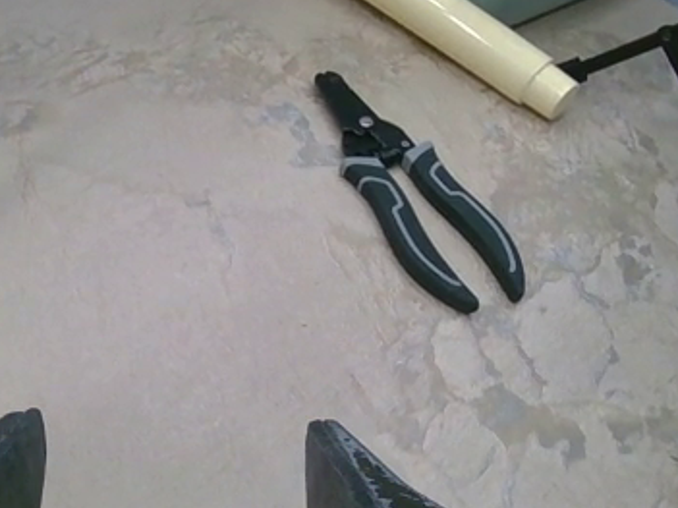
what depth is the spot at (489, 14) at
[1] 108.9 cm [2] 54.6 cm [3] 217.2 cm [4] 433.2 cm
[2]
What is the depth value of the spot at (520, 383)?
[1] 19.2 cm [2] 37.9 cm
[2]
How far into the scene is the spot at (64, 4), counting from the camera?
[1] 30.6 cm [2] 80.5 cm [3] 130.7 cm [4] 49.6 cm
[4]
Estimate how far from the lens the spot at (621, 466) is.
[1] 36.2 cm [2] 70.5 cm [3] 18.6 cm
[1]
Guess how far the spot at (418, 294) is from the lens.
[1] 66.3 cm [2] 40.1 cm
[2]
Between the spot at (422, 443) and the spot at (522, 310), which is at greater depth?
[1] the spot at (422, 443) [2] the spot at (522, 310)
[2]
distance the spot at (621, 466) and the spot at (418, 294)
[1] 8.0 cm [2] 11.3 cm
[2]
